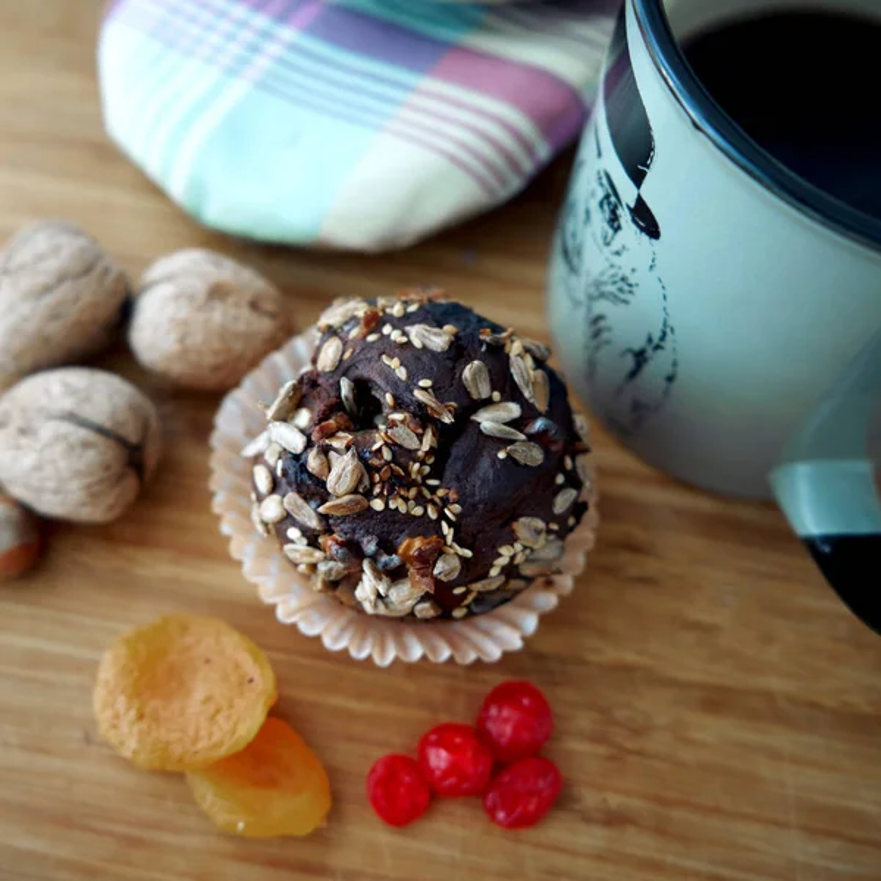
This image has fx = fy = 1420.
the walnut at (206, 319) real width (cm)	3.2
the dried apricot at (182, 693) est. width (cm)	3.8
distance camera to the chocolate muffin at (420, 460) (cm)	27.6
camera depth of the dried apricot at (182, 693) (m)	0.296
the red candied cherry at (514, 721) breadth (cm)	1.7
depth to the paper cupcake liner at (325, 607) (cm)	30.7
